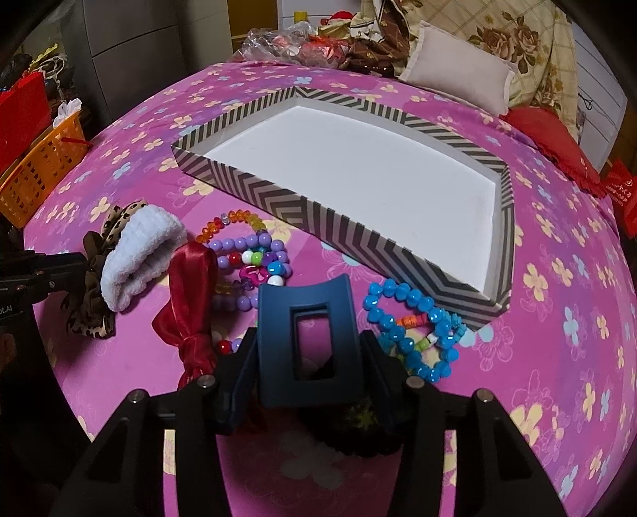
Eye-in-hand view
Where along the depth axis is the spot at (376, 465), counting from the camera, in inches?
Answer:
Roughly 3.9 in.
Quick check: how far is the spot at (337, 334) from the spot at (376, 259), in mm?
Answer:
It's about 64 mm.
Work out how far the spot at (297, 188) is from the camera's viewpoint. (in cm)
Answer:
It's roughly 21.2 cm from the lens.
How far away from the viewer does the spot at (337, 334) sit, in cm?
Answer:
I'd say 10.8 cm.
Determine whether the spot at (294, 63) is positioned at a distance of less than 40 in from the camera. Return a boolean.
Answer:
True
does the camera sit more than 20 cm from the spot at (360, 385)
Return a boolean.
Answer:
False
